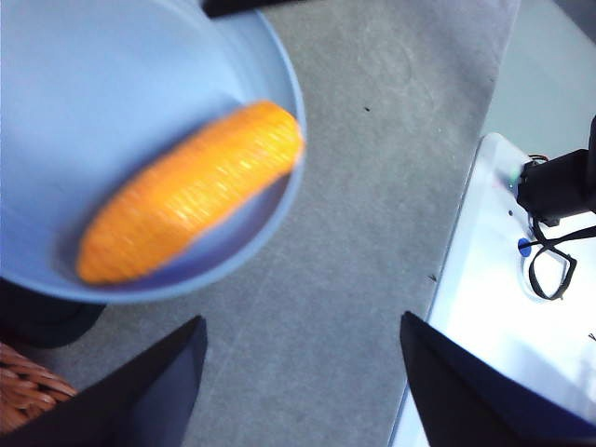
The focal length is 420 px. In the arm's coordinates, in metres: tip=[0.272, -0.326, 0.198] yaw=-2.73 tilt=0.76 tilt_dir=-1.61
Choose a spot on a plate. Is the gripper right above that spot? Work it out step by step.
Plate: pixel (108, 81)
Spot straight below the gripper: (204, 346)
Error right in the picture ≈ -0.074 m
Error up in the picture ≈ 0.143 m
Picture right, in the arm's axes = (cos(yaw), sin(yaw)) = (cos(-2.73), sin(-2.73)) = (-0.916, -0.400)
Picture up, in the arm's axes = (-sin(yaw), cos(yaw)) = (0.400, -0.916)
Move = error right × picture right + error up × picture up = -0.074 × (-0.916, -0.400) + 0.143 × (0.400, -0.916) = (0.125, -0.101) m
New position = tip + move = (0.272, -0.326) + (0.125, -0.101) = (0.397, -0.427) m
Distance to move = √(0.125² + (-0.101)²) = 0.161 m
Lined up (within 0.02 m)? 0.161 ≥ 0.02, so no
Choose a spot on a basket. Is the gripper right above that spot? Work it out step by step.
Basket: pixel (32, 390)
Spot straight below the gripper: (204, 346)
Error right in the picture ≈ -0.084 m
Error up in the picture ≈ -0.021 m
Picture right, in the arm's axes = (cos(yaw), sin(yaw)) = (cos(-2.73), sin(-2.73)) = (-0.916, -0.400)
Picture up, in the arm's axes = (-sin(yaw), cos(yaw)) = (0.400, -0.916)
Move = error right × picture right + error up × picture up = -0.084 × (-0.916, -0.400) + (-0.021) × (0.400, -0.916) = (0.069, 0.053) m
New position = tip + move = (0.272, -0.326) + (0.069, 0.053) = (0.341, -0.273) m
Distance to move = √(0.069² + 0.053²) = 0.087 m
Lined up (within 0.02 m)? 0.087 ≥ 0.02, so no
